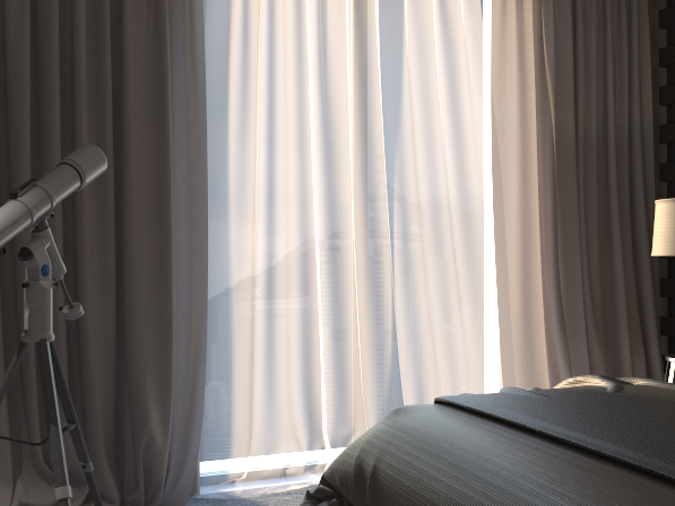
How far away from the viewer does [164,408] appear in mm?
3932

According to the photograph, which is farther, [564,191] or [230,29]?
[564,191]

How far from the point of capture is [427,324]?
4652 millimetres

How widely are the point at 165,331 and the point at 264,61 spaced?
4.17 ft

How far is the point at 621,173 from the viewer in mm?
5106

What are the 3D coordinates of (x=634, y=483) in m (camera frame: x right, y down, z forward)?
(0.55, 0.43, 1.81)

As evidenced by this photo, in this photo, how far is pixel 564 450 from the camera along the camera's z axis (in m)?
2.12

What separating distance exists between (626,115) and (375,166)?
4.91ft

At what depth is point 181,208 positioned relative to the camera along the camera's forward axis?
4.10 meters

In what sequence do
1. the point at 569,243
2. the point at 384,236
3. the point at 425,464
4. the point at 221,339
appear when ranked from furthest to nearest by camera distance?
the point at 569,243, the point at 384,236, the point at 221,339, the point at 425,464

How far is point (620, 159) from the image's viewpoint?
5.12 meters

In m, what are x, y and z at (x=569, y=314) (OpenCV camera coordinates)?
(1.16, 0.31, 4.90)

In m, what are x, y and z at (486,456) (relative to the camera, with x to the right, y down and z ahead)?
(0.33, 0.46, 2.21)

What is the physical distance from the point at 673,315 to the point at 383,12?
2.12 m

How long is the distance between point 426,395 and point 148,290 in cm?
145

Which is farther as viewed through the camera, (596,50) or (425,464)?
(596,50)

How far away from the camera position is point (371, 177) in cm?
454

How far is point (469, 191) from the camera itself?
4.77 meters

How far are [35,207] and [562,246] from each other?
2.69m

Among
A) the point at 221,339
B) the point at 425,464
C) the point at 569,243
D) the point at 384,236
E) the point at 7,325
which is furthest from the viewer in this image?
the point at 569,243

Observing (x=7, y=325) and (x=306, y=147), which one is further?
(x=306, y=147)

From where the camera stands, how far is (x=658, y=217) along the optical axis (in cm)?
392

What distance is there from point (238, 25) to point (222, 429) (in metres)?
1.73
